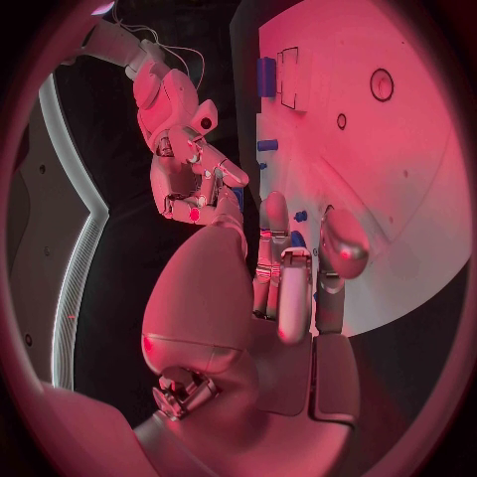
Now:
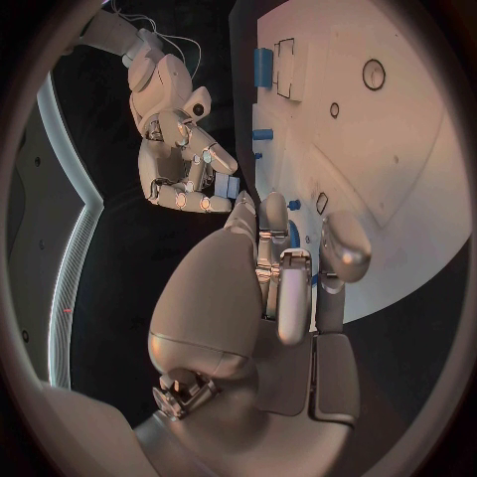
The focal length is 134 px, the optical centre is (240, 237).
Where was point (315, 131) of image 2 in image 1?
[321, 143]
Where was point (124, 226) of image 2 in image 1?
[129, 235]
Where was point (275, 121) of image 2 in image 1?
[280, 132]
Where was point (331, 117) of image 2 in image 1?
[338, 129]
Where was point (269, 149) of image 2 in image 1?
[274, 160]
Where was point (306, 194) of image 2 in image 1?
[313, 205]
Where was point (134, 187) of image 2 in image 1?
[139, 196]
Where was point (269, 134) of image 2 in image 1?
[274, 145]
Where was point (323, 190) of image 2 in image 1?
[331, 202]
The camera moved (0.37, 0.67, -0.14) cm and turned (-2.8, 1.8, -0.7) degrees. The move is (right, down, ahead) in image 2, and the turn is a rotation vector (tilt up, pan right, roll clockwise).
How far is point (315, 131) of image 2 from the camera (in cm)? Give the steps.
Match in image 1: (321, 143)
Lens distortion: too large to triangulate
Depth by eye ≈ 12.2 cm
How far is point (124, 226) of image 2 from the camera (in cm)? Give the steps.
Match in image 1: (129, 235)
Lens distortion: too large to triangulate
Depth by eye ≈ 86.7 cm
